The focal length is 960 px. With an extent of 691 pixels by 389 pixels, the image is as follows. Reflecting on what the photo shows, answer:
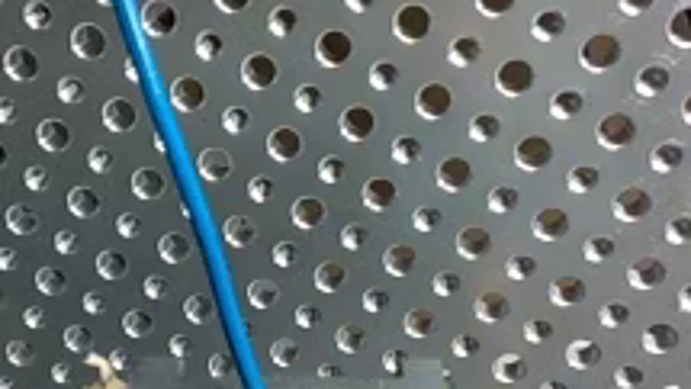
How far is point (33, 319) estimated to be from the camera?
284mm

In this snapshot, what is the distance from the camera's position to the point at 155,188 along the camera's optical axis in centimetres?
26.5

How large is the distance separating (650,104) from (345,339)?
0.337 ft

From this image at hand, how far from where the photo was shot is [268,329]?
0.275 m

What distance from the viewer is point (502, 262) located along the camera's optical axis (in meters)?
0.262

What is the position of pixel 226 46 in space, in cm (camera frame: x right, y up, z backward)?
(-3.0, 3.7, -24.7)

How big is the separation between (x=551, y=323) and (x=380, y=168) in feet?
0.210

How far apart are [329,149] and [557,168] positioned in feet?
0.191

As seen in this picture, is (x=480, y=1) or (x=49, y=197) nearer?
(x=480, y=1)

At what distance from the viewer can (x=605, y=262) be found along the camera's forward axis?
0.259m

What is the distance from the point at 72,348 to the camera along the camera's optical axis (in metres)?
0.284

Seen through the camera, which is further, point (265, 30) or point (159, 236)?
point (159, 236)

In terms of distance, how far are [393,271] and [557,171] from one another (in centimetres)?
5.0

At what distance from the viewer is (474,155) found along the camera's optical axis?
25.2 cm

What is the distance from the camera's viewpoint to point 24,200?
268 mm

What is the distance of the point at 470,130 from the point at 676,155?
5.1 cm

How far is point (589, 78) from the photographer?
0.243 meters

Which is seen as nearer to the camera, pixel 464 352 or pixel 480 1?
pixel 480 1

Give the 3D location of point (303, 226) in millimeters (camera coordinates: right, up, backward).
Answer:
(-11, -9, -263)

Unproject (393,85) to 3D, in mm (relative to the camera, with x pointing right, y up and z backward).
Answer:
(12, 27, -247)

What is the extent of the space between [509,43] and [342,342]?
95 mm
